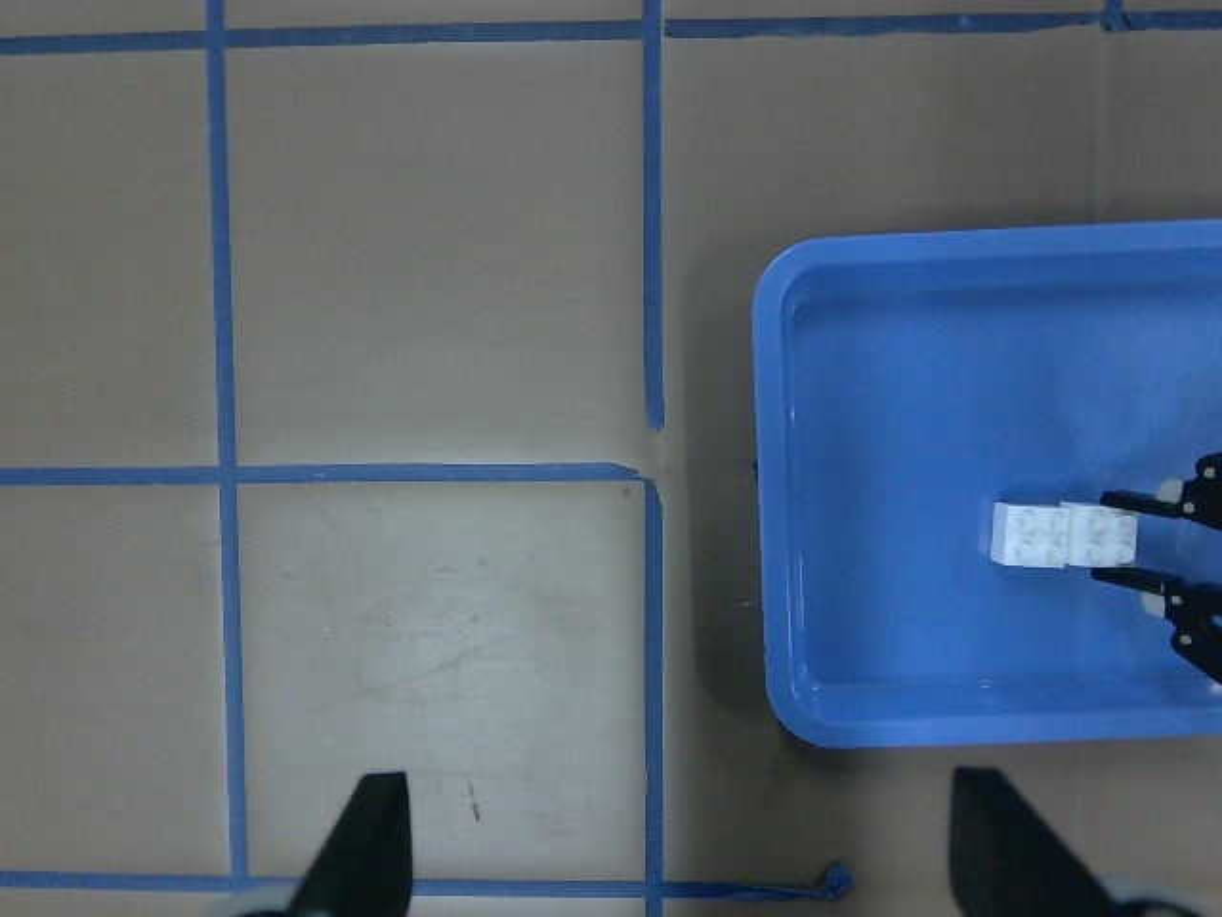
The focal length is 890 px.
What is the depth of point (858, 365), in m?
0.484
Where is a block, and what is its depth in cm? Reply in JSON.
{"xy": [1028, 533], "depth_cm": 46.7}
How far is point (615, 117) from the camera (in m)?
0.483
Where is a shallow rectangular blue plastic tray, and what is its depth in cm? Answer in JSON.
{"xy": [944, 373], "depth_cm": 48.3}
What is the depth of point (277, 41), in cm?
48.6
